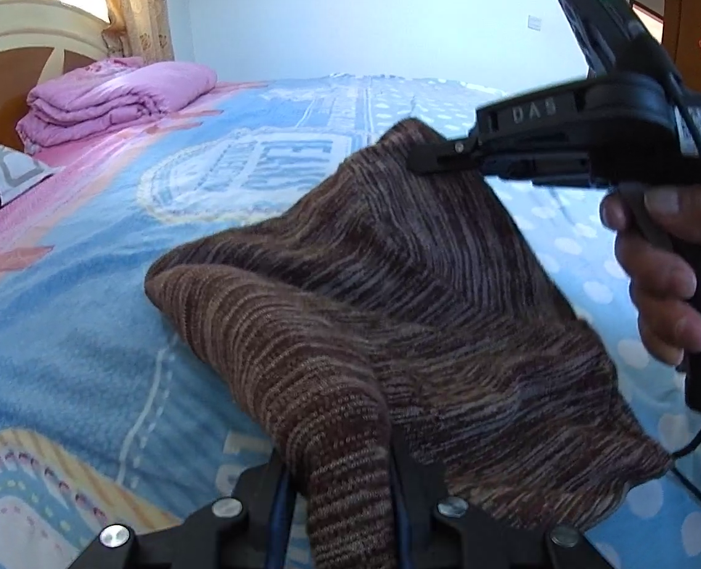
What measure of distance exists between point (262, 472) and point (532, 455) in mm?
121

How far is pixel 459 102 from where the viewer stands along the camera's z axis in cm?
91.4

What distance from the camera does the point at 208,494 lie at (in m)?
0.142

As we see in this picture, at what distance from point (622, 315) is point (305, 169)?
37.9 centimetres

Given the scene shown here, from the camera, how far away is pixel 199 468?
0.497 feet

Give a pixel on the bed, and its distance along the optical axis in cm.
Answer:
[41,302], 23.6 cm

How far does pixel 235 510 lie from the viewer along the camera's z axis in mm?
67

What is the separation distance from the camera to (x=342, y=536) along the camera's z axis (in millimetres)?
78

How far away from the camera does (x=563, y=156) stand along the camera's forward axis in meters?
0.146

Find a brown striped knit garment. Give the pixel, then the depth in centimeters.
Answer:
(411, 315), 18.9 centimeters

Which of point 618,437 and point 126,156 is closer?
point 618,437

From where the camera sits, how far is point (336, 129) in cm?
59.0

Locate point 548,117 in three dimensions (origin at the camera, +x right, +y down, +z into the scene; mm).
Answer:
(75, -67, 121)

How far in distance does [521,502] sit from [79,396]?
0.776 ft

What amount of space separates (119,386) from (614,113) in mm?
267

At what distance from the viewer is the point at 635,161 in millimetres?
114

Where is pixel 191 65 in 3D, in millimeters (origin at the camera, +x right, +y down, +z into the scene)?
(-509, -750, 1024)

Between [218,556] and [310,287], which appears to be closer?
[218,556]

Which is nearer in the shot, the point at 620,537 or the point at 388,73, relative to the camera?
the point at 620,537
